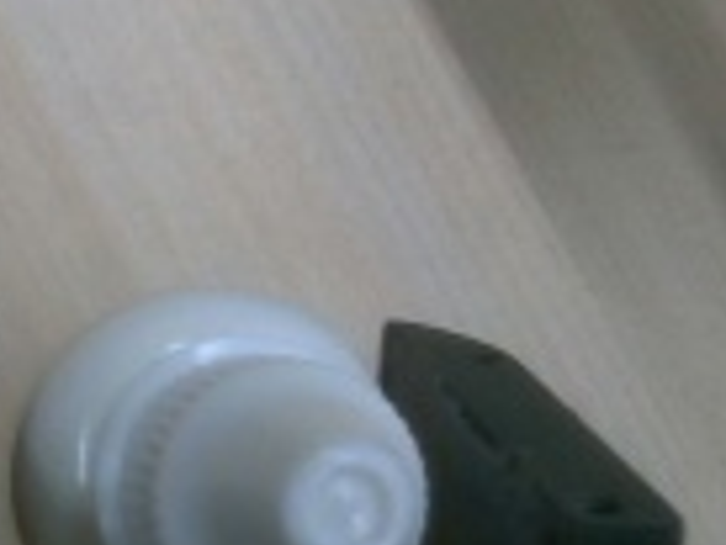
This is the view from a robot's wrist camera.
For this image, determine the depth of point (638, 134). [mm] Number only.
159
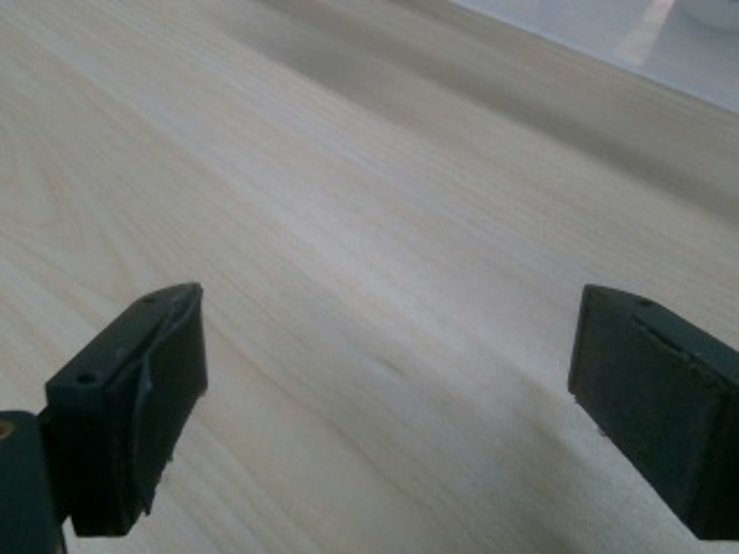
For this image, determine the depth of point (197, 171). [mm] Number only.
163
